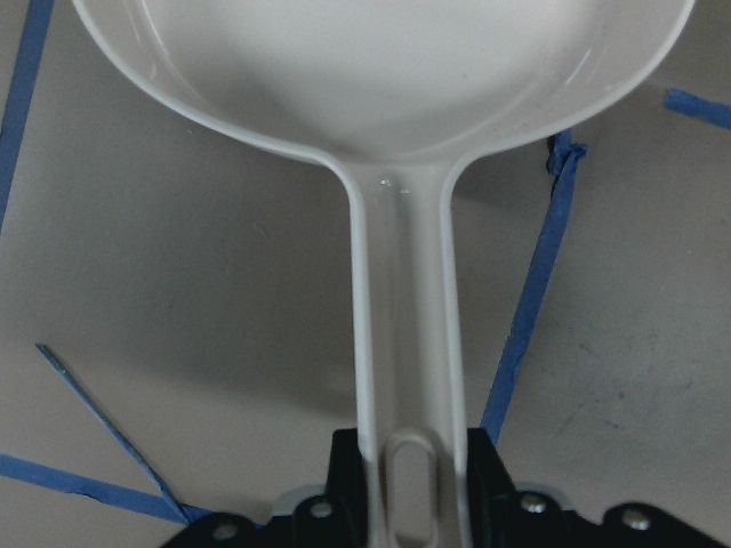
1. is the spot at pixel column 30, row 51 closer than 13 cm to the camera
no
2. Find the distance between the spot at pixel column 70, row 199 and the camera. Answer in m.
about 0.231 m
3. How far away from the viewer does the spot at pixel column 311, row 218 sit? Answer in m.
about 0.233 m
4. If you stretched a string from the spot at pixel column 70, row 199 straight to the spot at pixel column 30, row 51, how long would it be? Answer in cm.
about 6.4 cm
